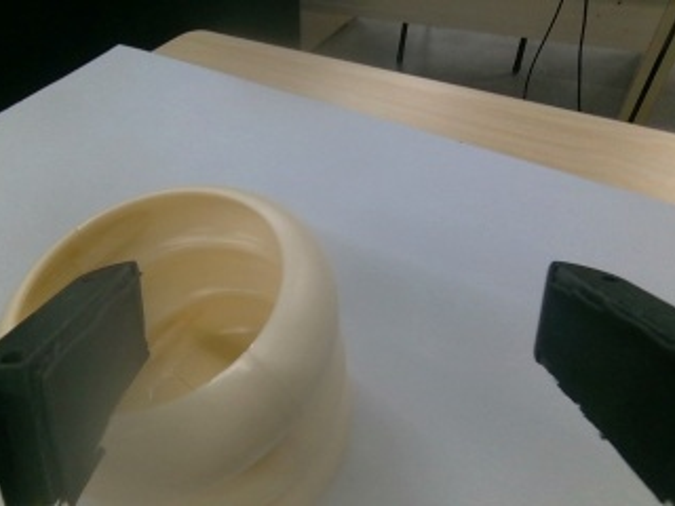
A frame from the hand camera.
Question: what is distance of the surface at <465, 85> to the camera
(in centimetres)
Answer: About 157.2 centimetres

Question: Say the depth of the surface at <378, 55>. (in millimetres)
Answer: About 1781 millimetres

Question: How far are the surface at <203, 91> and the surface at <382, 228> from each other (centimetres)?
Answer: About 23.1 centimetres

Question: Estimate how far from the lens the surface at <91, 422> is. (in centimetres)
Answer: About 7.0 centimetres

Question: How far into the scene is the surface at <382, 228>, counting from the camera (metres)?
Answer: About 0.268 metres

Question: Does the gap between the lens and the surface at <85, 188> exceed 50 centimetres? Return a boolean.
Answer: False

